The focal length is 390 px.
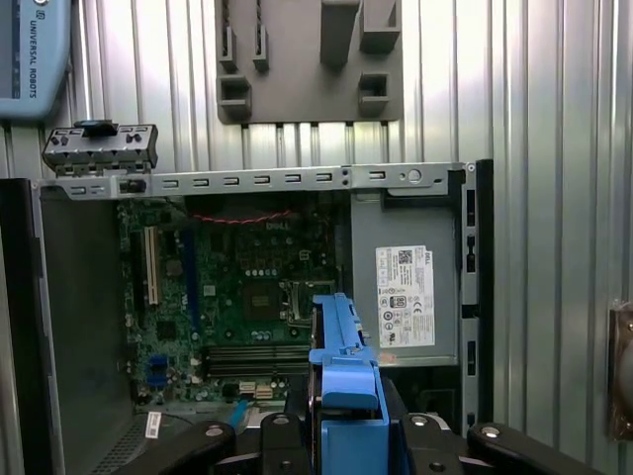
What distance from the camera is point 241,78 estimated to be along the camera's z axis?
39.8 cm

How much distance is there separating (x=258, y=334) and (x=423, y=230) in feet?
0.78

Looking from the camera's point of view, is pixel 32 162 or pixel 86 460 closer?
pixel 86 460

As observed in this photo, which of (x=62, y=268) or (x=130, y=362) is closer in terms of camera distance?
(x=62, y=268)

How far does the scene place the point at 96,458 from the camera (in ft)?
1.21

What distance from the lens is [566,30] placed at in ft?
1.43

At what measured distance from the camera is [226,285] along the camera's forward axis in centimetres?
44.2

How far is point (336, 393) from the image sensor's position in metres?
0.12

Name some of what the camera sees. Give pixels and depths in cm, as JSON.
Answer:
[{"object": "motherboard", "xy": [248, 287], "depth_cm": 44.1}, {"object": "disk", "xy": [341, 367], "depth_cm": 13.1}]

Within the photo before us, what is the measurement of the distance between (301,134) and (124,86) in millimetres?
211

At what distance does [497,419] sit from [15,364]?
497mm

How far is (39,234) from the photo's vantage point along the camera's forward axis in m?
0.29

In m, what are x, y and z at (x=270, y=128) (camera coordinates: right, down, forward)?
(-0.053, -0.131, 0.446)

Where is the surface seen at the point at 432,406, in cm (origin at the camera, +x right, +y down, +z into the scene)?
(9.2, 13.0, 30.8)

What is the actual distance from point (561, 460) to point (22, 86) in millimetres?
536

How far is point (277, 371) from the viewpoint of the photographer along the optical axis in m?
0.45

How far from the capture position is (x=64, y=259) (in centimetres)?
32.3

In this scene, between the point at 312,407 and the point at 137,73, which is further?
the point at 137,73
